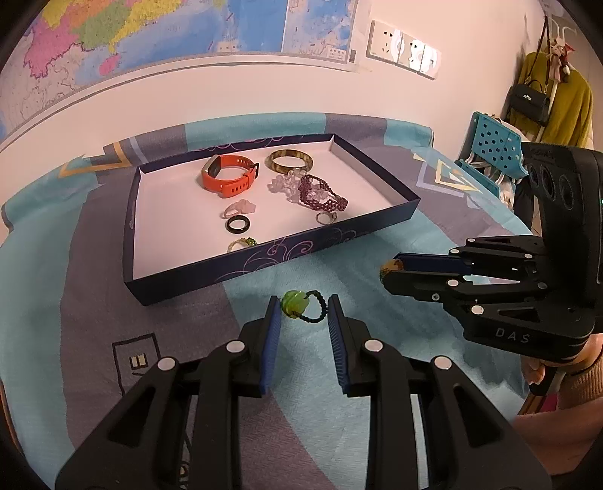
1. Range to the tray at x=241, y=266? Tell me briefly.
Approximately 17 centimeters.
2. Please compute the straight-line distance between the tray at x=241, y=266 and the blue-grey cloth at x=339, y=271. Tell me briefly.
About 8 centimeters.
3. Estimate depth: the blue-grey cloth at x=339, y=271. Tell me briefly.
Maybe 19 centimeters.
